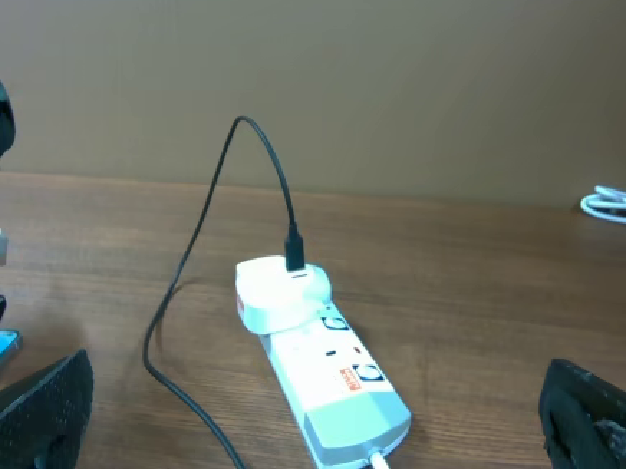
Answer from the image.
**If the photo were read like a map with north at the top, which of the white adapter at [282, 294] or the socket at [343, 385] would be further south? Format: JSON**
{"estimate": "the socket"}

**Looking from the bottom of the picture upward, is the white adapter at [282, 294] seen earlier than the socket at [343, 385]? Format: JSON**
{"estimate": "no"}

